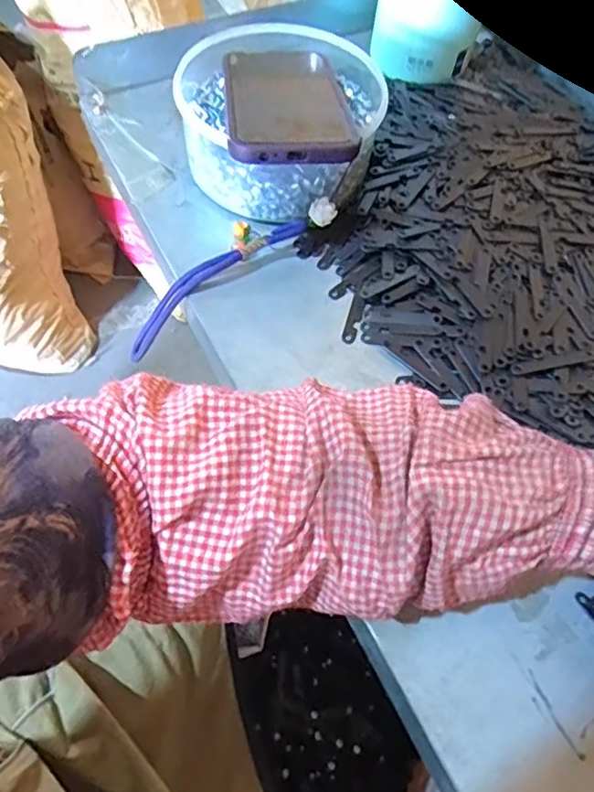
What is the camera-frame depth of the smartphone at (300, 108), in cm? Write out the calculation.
Edges: (227, 132), (359, 132)
Physical size parallel to the image plane ≈ 9.1 cm
Apparent size = 359 − 227 = 132 px
Focal length ≈ 600 px
Distance from the camera = focal length × physical size / apparent size = 600 × 9.1 / 132 = 41.4 cm
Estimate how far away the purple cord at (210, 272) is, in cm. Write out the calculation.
Edges: (131, 355), (306, 218)
Physical size parallel to the image plane ≈ 15.4 cm
Apparent size = √((306 − 131)² + (355 − 218)²) = 222 px
Distance from the camera = focal length × physical size / apparent size = 600 × 15.4 / 222 = 41.6 cm
